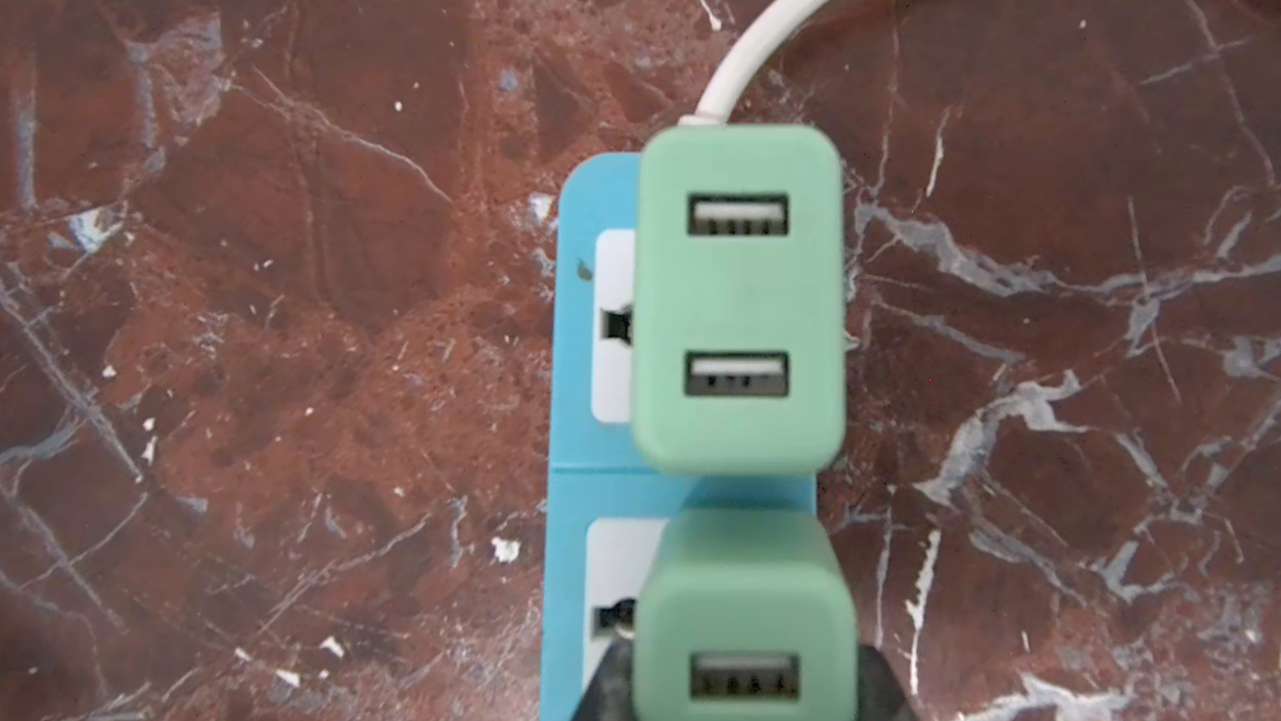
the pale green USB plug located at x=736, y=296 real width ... 25 millimeters
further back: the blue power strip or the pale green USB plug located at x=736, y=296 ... the blue power strip
